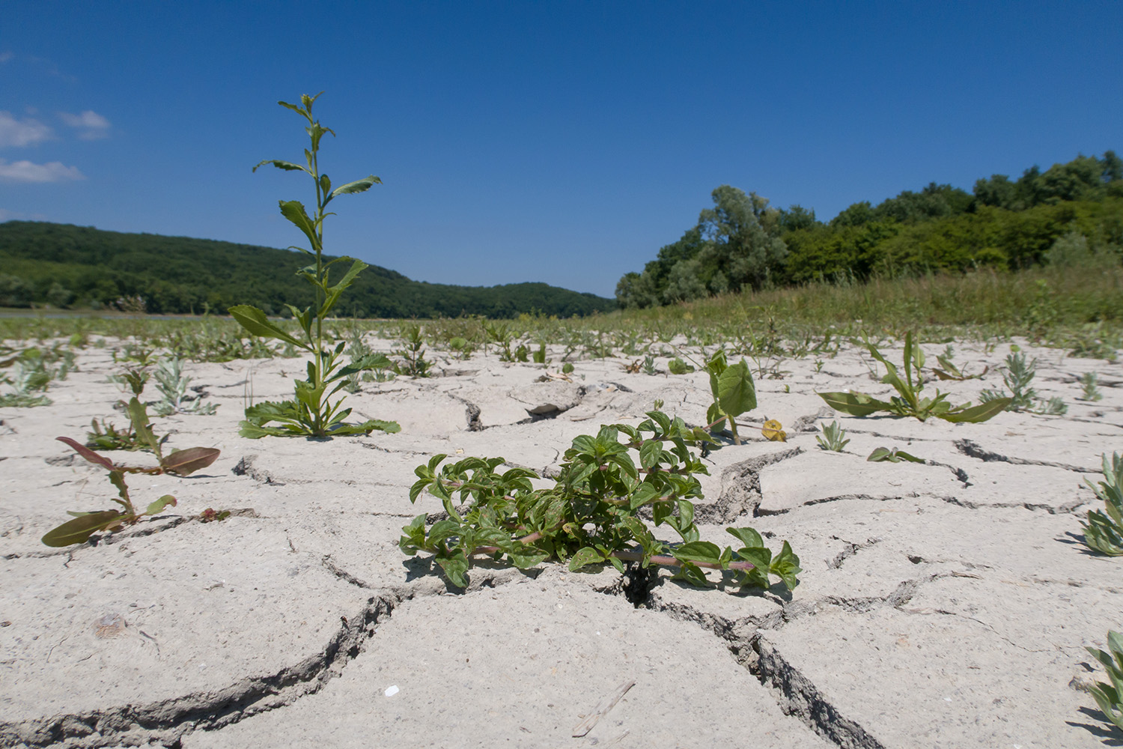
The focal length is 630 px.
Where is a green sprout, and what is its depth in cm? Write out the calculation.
Location: (311, 320)
Edges: (311, 434), (321, 91)
Apparent size = sqrt((321 - 311)^2 + (434 - 91)^2) = 343 px
Real size ≈ 36.0 cm
Distance = focal length * real size / apparent size = 630 * 36.0 / 343 = 66.1 cm
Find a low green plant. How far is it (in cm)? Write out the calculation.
Location: (588, 508)
Edges: (412, 499), (790, 546)
Apparent size = sqrt((790 - 412)^2 + (546 - 499)^2) = 381 px
Real size ≈ 24.5 cm
Distance = focal length * real size / apparent size = 630 * 24.5 / 381 = 40.5 cm
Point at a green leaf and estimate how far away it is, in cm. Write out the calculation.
Location: (81, 528)
Edges: (43, 541), (120, 513)
Apparent size = sqrt((120 - 43)^2 + (541 - 513)^2) = 82 px
Real size ≈ 5.4 cm
Distance = focal length * real size / apparent size = 630 * 5.4 / 82 = 41.5 cm
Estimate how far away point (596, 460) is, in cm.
40.3
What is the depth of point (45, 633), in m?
0.330
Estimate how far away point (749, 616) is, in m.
0.356
